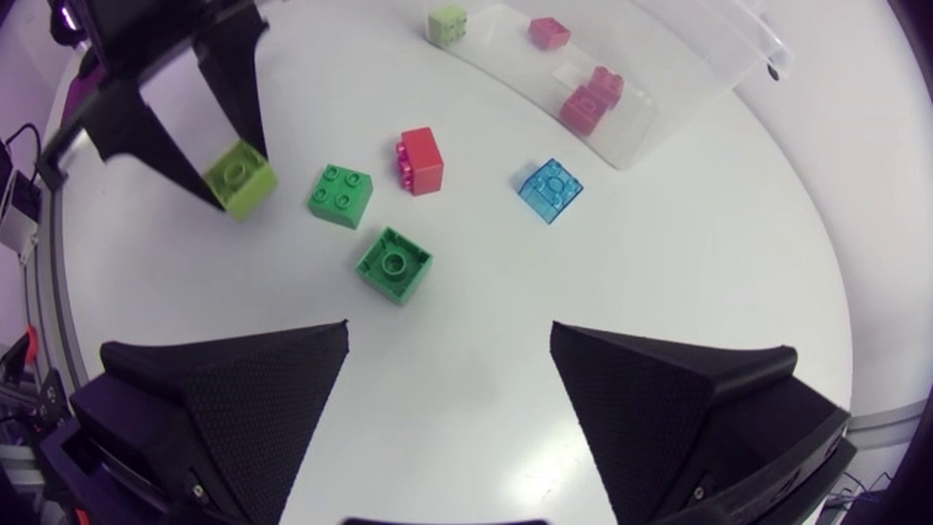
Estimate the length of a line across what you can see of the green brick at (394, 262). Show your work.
True size ≈ 3.3 cm
Endpoints: (378, 289), (409, 241)
Apparent size = √((409 − 378)² + (289 − 241)²) = 57 px
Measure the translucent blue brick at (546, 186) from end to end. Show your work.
True size ≈ 3.0 cm
Endpoints: (534, 174), (566, 206)
Apparent size = √((566 − 534)² + (206 − 174)²) = 45 px
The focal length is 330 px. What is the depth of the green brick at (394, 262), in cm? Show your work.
Depth = focal length × true size / apparent size = 330 × 3.3 / 57 = 19.1 cm
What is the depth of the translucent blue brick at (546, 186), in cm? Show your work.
Depth = focal length × true size / apparent size = 330 × 3.0 / 45 = 22.0 cm
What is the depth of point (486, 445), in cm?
17.2
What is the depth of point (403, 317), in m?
0.193
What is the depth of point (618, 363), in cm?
6.5
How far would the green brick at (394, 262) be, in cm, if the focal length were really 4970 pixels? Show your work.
Depth = focal length × true size / apparent size = 4970 × 3.3 / 57 = 287.7 cm
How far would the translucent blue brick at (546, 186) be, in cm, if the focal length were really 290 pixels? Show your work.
Depth = focal length × true size / apparent size = 290 × 3.0 / 45 = 19.3 cm
